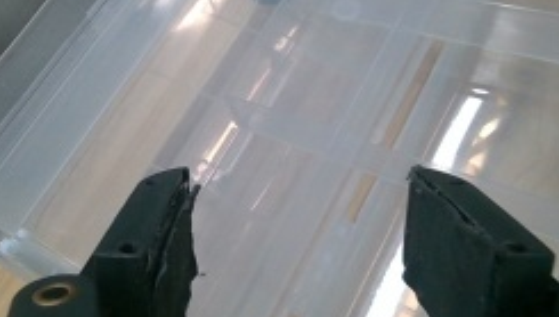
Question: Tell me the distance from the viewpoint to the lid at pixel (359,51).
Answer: Looks like 41.1 cm.

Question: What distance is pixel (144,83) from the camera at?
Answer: Estimated at 45.1 cm.

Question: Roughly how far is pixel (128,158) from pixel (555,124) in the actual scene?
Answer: My estimate is 32.1 cm.

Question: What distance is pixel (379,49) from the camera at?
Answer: I'd say 40.8 cm.

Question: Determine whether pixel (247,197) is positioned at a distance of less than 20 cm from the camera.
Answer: no

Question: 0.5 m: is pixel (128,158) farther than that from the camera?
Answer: no

